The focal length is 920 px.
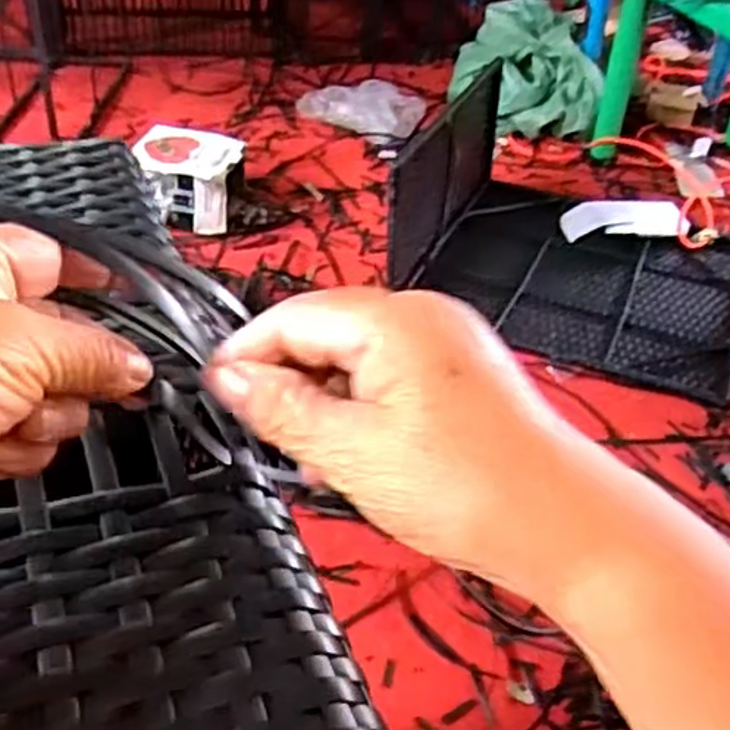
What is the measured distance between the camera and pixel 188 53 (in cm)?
260.2

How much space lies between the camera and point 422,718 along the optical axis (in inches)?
39.53

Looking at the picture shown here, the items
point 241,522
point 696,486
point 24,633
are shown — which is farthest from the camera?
point 696,486

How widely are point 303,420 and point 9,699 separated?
114mm

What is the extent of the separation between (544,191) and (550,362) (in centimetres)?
59.9

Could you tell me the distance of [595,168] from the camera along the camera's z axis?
2.106m

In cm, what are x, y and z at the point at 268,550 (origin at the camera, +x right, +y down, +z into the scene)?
(-3.3, 6.3, 31.2)

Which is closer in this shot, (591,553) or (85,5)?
(591,553)

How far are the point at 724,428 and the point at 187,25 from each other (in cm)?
184.8

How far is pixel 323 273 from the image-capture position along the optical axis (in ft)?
5.561

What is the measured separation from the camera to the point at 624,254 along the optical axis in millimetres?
1791

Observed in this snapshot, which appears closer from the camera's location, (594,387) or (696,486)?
(696,486)

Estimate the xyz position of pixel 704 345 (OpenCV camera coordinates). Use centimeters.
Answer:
(57.9, -3.3, 153.6)

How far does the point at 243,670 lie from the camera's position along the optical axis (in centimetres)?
27.2

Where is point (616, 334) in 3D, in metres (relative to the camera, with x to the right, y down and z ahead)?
(0.438, -0.053, 1.576)

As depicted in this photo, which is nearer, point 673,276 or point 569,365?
point 569,365

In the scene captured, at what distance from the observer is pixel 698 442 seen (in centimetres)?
138.3

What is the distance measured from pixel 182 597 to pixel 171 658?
0.88 inches

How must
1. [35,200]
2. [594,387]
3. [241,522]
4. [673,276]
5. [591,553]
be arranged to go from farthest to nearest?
1. [673,276]
2. [594,387]
3. [35,200]
4. [241,522]
5. [591,553]

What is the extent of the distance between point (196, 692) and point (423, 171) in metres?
1.467

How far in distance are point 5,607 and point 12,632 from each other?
1.0 cm

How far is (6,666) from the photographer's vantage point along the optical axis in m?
0.270

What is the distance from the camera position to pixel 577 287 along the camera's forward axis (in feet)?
5.747
